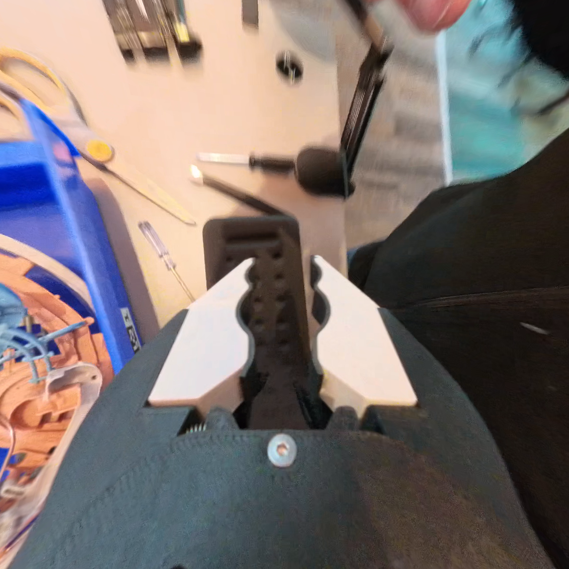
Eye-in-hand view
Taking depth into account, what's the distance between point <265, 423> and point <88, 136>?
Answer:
308 mm
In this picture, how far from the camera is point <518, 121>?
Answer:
2020 mm
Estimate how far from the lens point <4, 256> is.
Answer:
151 mm
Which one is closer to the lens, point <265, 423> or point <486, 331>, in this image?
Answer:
point <486, 331>
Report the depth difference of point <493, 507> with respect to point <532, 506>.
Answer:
-81 mm
